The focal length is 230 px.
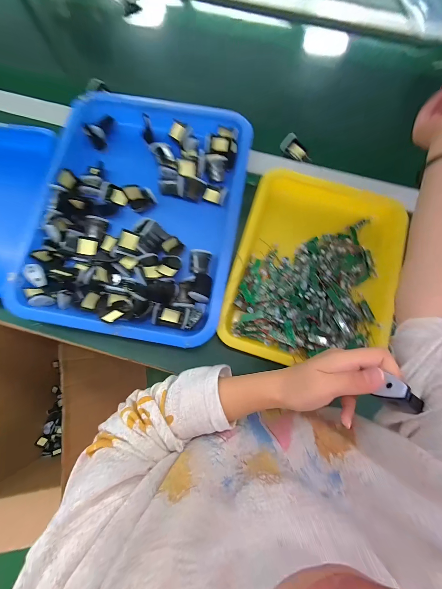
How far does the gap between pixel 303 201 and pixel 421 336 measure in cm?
29.7

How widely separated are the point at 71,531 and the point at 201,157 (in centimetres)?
50.9

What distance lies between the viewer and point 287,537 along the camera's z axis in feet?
0.554

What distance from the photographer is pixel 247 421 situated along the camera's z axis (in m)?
0.298

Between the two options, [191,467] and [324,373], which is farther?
[191,467]

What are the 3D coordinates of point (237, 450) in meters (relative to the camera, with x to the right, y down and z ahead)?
(0.019, 0.176, 0.254)

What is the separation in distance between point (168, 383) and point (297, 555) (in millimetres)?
190

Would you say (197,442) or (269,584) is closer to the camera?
(269,584)

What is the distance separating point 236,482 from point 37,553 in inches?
6.18

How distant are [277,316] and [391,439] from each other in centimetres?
19.8

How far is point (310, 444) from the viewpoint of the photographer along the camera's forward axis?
241mm

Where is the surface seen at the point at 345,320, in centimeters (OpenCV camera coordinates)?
(20.4, 4.2, 36.9)

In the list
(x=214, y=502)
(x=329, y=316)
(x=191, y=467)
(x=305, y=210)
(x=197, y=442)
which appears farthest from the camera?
(x=305, y=210)

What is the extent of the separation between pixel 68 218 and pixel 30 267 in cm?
10.8

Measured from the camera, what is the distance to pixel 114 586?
0.468 ft

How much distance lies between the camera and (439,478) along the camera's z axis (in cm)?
15.8

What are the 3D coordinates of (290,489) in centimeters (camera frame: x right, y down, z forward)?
(6.0, 16.8, 19.5)

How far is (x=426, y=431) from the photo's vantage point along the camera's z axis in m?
0.183

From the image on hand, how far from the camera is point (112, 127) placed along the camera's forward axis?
452 millimetres

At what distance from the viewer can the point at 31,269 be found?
34.6 cm

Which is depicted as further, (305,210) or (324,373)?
(305,210)

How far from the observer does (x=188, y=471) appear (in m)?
0.231

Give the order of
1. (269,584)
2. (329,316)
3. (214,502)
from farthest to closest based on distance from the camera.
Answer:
1. (329,316)
2. (214,502)
3. (269,584)
